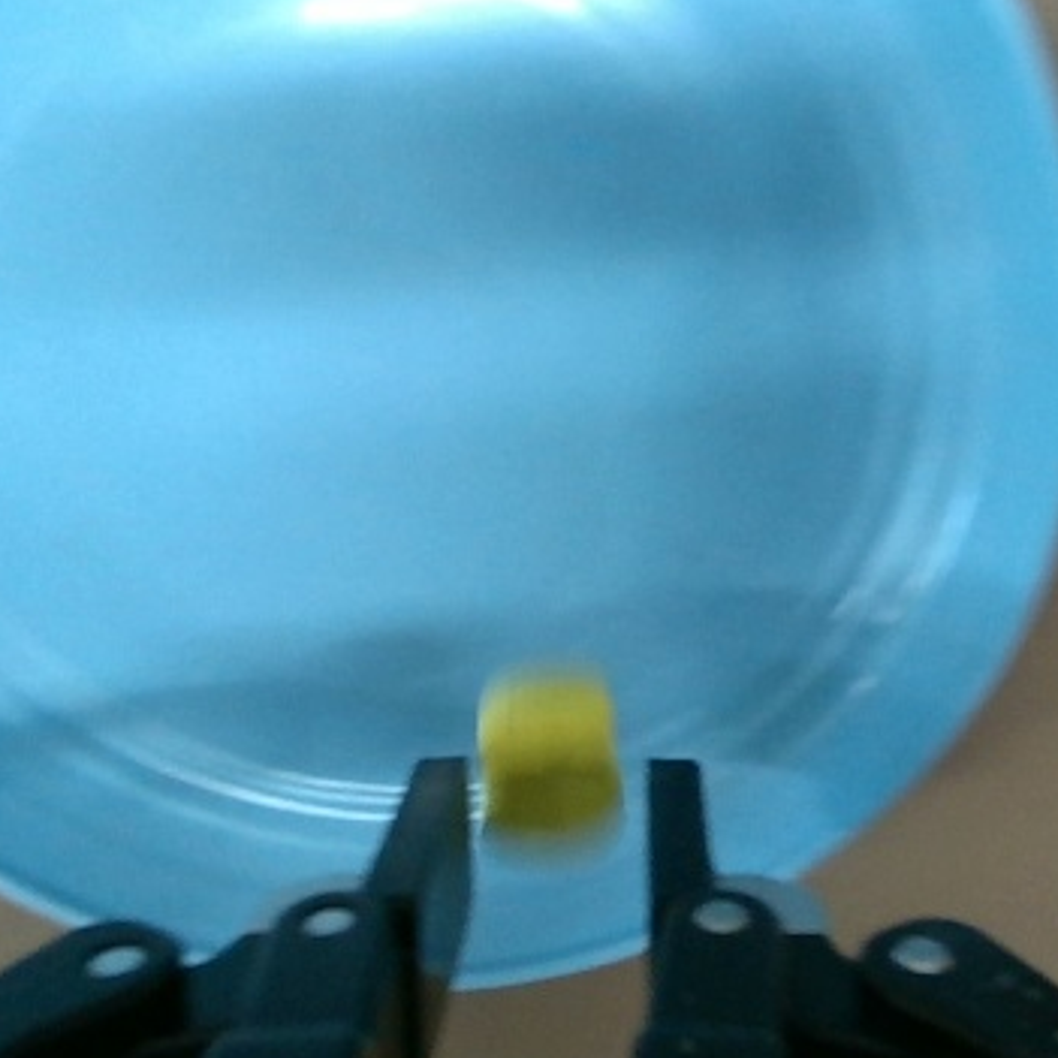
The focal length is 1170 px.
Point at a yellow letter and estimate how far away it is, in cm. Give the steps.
Position in the image: (544, 746)
Endpoints: (542, 673), (557, 844)
Apparent size = sqrt((557 - 542)**2 + (844 - 673)**2) = 172 px
Actual size ~ 2.2 cm
Depth = focal length * actual size / apparent size = 1170 * 2.2 / 172 = 15.0 cm
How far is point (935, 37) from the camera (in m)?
0.139
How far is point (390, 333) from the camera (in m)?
0.165
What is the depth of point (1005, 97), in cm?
13.9
